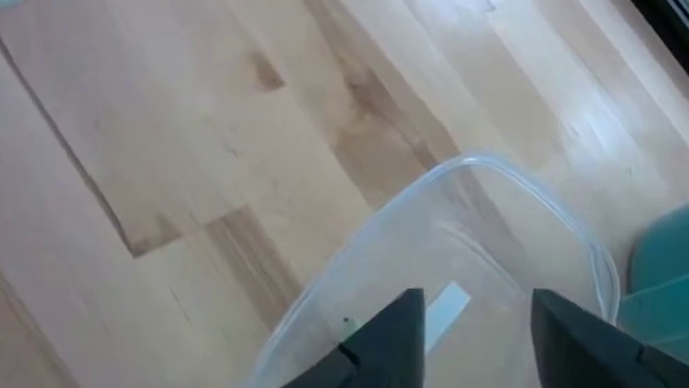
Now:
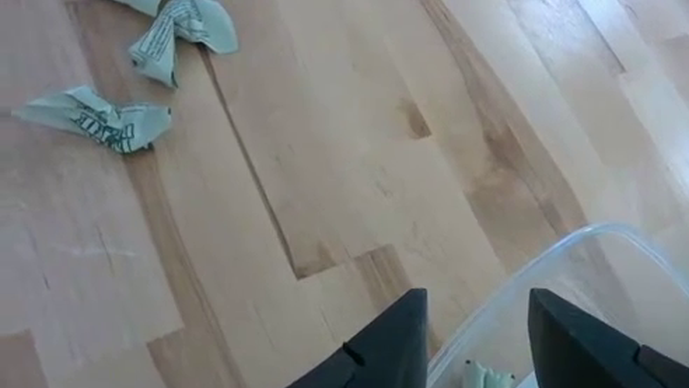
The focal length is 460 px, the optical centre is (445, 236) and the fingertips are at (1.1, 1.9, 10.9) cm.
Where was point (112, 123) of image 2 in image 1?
out of view
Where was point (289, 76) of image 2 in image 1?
[101, 30]
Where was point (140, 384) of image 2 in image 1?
out of view
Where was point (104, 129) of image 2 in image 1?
out of view
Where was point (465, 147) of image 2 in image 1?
[326, 97]
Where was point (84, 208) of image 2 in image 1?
out of view
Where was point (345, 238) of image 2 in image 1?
[191, 206]
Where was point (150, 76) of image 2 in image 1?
out of view
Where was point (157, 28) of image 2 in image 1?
out of view
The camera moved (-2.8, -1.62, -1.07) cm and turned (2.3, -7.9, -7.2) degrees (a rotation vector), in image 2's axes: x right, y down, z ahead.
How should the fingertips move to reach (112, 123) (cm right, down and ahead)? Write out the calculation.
Match in image 1: out of view, so can't triangulate
Depth ≈ 17.9 cm
Right of the camera ≈ -13.1 cm
Down from the camera ≈ -4.5 cm
Offset = (right, down, depth) − fingertips = (-13.1, -4.5, 17.9) − (1.1, 1.9, 10.9) = (-14.2, -6.4, 7.0) cm
Between the fingers? no
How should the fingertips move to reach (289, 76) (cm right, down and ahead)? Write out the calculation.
Match in image 1: (101, 30)
Lens distortion: small
Without the rotation = (101, 30) rotated by (-2.3, 7.9, 7.2) degrees = (220, 34)
Shift in x = 220 − 289 = -69 px
Pixels from centre = 220 − 445 = -225 px
Depth = (focal length × move right − pixels from centre × move ahead) ÷ shift = (460 × (-2.8) − (-225) × (-1.07)) ÷ (-69) = (-1288 − 240.75) ÷ (-69) = -1528.75 ÷ (-69) = 22.2 cm
Right of the camera = (x − centre x) × depth ÷ focal length = (289 − 445) × 22.2 ÷ 460 = -7.5 cm
Down from the camera = (y − centre y) × depth ÷ focal length = (76 − 236) × 22.2 ÷ 460 = -7.7 cm
Offset = (right, down, depth) − fingertips = (-7.5, -7.7, 22.2) − (1.1, 1.9, 10.9) = (-8.6, -9.6, 11.3) cm
Between the fingers? no
